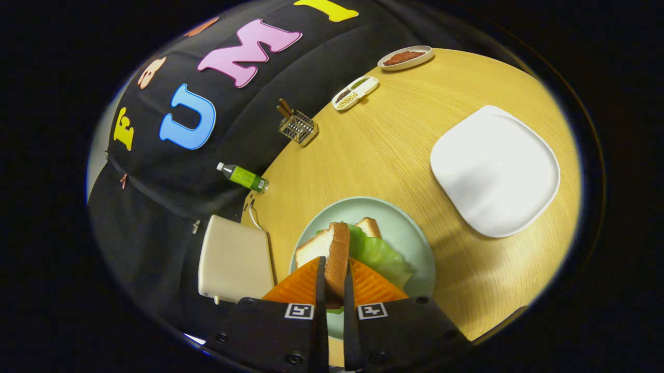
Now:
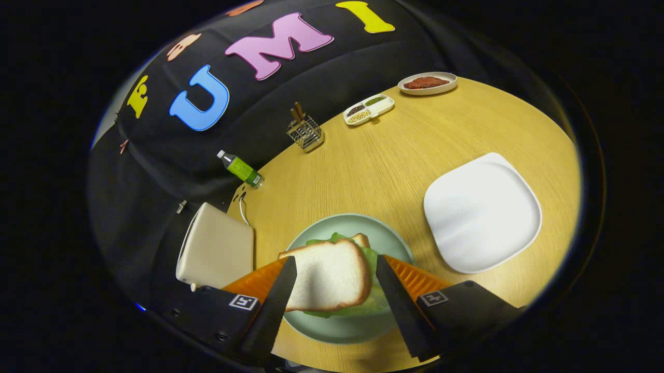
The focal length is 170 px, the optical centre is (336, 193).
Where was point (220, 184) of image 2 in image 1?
[228, 196]
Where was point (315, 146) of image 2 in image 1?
[311, 138]
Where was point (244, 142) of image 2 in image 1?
[240, 150]
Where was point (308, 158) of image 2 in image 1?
[306, 151]
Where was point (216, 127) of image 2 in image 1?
[210, 141]
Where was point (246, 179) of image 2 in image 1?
[250, 186]
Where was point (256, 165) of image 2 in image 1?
[258, 170]
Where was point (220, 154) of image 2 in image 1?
[219, 167]
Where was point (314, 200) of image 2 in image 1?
[320, 190]
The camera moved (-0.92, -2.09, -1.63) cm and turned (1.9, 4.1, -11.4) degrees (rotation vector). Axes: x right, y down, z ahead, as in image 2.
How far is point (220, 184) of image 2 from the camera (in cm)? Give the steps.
In image 1: (228, 196)
Lens distortion: too large to triangulate
Depth ≈ 82.6 cm
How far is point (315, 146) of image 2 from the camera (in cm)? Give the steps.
In image 1: (311, 138)
Lens distortion: too large to triangulate
Depth ≈ 46.8 cm
